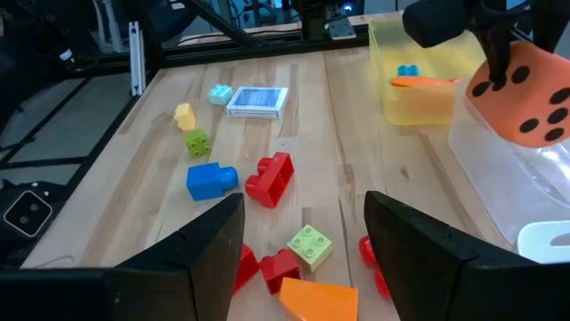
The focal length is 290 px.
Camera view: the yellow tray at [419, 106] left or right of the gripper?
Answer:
Pretty sure it's right.
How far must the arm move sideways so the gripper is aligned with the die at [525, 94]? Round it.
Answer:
Estimate: 21 centimeters to the right.
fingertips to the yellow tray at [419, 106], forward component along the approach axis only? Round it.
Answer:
I'd say 30 centimeters.
